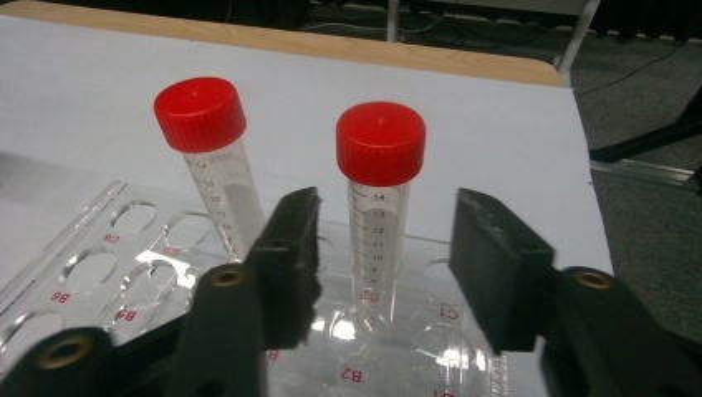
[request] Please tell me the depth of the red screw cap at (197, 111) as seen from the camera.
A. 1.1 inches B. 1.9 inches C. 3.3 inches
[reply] C. 3.3 inches
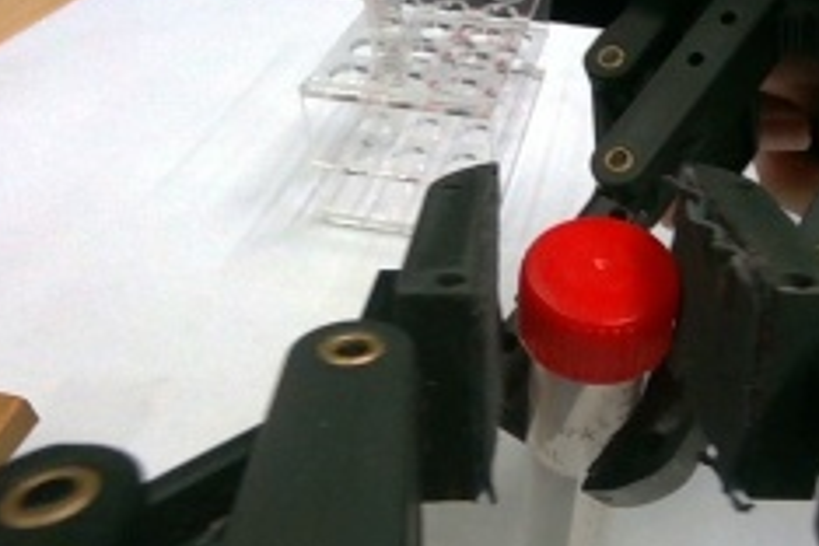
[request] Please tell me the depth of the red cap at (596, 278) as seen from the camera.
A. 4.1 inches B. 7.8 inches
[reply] A. 4.1 inches
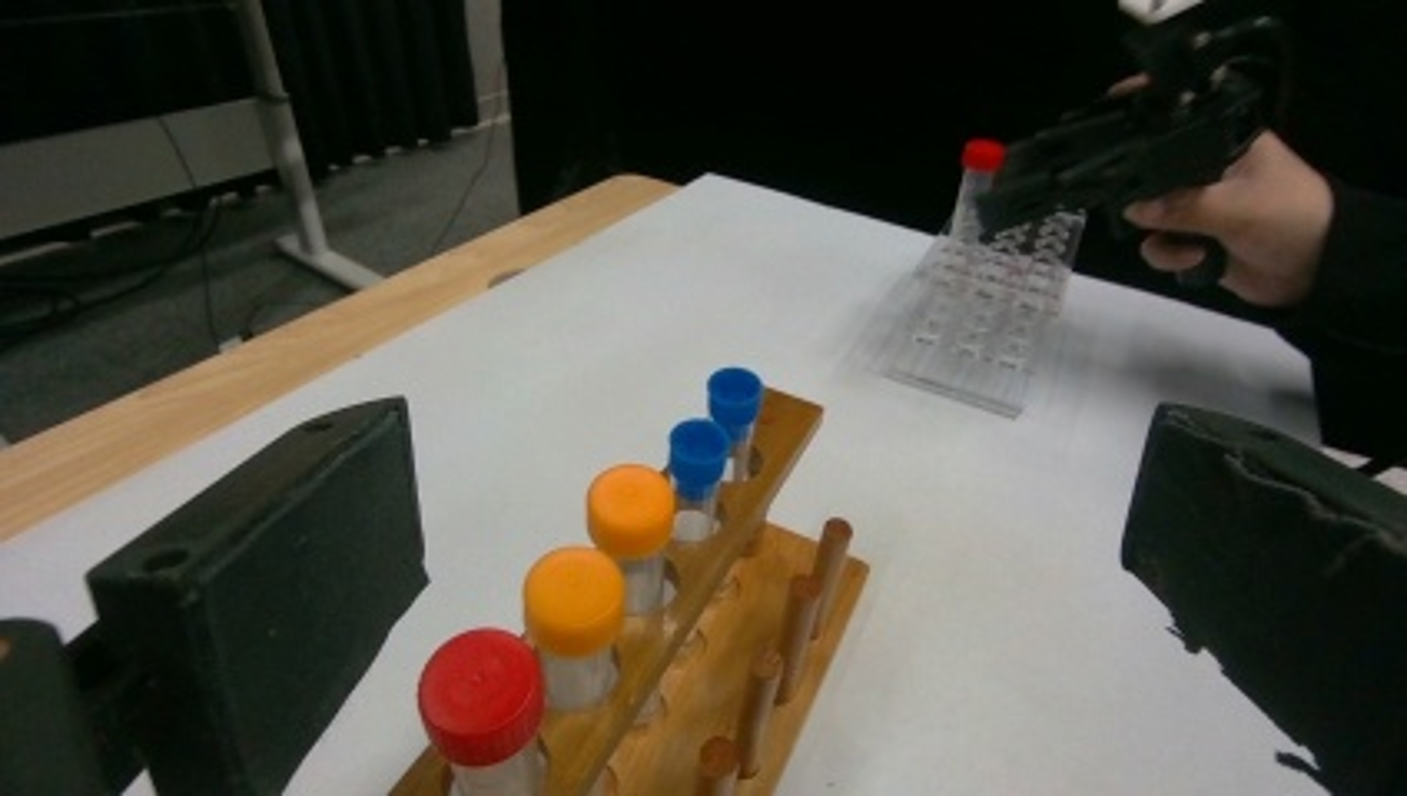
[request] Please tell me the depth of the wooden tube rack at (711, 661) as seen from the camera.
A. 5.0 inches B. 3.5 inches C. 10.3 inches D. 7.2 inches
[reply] C. 10.3 inches
